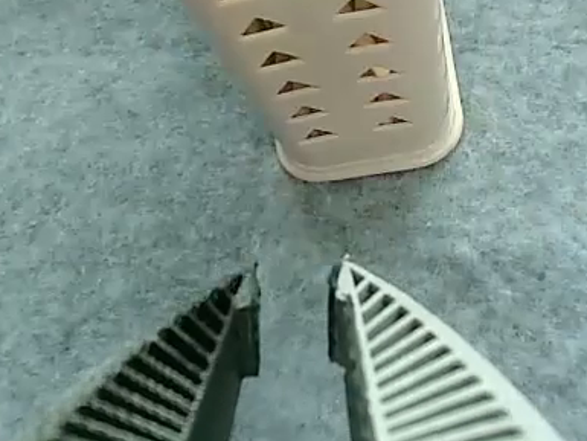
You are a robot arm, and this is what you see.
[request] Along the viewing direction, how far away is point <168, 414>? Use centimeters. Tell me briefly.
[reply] The camera sees point <168, 414> at a depth of 9.6 centimeters.
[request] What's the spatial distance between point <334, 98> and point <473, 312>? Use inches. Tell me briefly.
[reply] The distance from point <334, 98> to point <473, 312> is 3.2 inches.
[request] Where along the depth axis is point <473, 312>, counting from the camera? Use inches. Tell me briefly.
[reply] The distance from the camera to point <473, 312> is 8.7 inches.
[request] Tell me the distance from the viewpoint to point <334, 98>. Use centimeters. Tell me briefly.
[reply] From the lens, point <334, 98> is about 21.2 centimeters away.
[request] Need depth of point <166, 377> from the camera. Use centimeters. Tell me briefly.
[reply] Seen from the camera, point <166, 377> lies at a depth of 10.2 centimeters.
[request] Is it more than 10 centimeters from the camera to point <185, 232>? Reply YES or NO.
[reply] YES.
